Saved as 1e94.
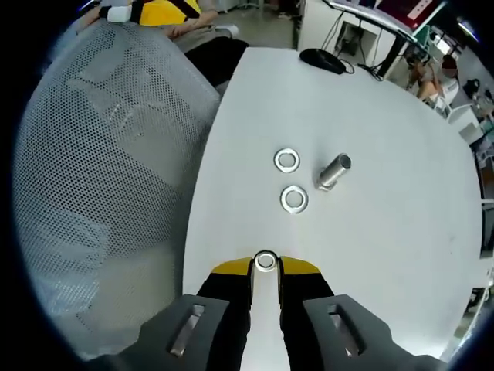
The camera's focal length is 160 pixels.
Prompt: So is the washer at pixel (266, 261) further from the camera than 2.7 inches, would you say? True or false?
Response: True.

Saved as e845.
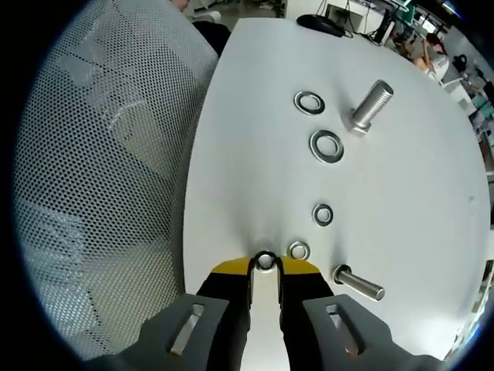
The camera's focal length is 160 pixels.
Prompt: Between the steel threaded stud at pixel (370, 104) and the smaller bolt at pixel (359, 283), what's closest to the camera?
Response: smaller bolt

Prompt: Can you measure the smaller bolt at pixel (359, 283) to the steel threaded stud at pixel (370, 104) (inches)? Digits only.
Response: 5.8

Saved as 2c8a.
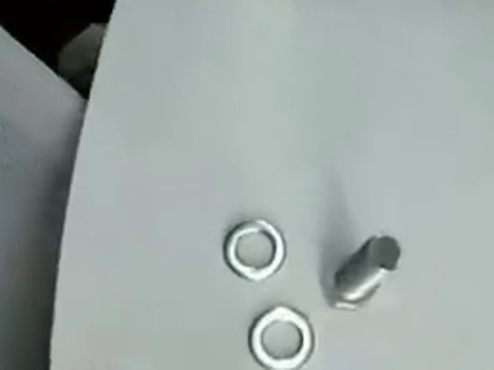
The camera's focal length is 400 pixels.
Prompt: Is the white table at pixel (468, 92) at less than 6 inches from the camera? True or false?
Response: False.

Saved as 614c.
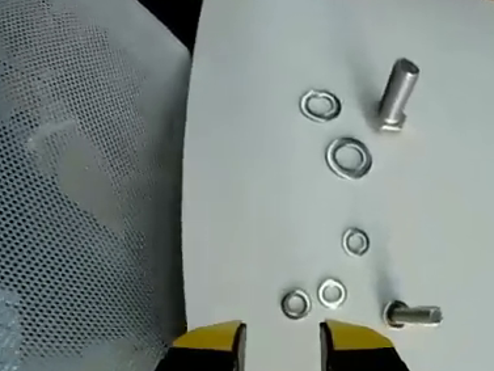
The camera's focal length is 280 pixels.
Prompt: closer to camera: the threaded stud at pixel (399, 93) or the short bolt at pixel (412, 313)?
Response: short bolt

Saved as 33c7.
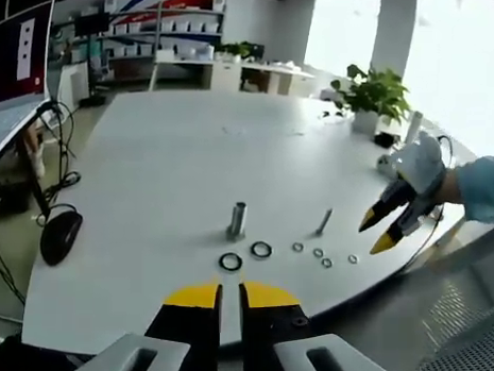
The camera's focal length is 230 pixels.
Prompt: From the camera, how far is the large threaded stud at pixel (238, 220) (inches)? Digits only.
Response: 13.5

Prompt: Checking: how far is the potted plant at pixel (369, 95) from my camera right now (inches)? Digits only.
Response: 33.7

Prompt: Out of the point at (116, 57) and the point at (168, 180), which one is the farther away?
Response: point at (116, 57)

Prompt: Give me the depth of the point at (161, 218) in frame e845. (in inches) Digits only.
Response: 5.9

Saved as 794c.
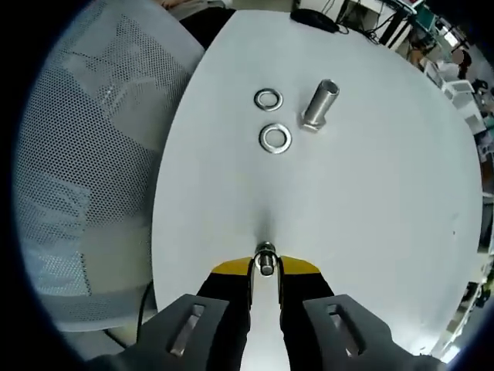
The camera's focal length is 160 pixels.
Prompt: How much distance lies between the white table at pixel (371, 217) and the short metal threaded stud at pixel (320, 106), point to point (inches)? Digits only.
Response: 5.7

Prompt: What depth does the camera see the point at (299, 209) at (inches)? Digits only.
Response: 6.6

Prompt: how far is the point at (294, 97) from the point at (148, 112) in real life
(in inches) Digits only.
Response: 8.0

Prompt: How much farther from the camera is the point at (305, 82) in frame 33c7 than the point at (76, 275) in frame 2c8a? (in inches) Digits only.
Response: 112.9

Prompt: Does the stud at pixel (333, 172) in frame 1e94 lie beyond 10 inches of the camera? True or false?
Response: False.

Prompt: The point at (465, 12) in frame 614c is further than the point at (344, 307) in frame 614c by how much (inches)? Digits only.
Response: 5.1

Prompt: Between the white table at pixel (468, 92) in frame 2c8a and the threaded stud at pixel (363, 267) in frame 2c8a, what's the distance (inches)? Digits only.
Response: 8.5

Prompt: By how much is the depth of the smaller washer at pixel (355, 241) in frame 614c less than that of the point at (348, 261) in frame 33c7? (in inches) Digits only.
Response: 7.2

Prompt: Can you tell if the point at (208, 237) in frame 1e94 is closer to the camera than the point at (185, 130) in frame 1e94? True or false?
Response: True.

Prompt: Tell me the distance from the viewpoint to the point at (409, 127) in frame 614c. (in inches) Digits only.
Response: 8.2

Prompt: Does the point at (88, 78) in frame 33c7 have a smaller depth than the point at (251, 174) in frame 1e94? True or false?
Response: False.

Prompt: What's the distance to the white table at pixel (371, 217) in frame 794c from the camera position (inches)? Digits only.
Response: 6.5

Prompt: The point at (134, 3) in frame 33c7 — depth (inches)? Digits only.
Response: 117.4

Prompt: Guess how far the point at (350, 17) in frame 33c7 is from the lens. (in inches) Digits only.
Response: 91.4

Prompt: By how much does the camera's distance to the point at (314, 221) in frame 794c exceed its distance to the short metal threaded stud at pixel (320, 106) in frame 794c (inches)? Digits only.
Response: 1.2

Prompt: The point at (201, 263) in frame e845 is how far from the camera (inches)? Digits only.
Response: 4.9

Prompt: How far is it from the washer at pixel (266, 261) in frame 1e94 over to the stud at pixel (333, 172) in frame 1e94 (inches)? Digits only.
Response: 4.5

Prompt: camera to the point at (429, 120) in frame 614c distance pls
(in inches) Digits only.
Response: 8.2

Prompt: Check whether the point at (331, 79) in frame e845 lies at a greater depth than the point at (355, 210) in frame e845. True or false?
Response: True.

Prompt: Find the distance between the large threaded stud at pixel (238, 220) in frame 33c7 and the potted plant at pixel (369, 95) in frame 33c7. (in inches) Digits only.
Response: 35.2

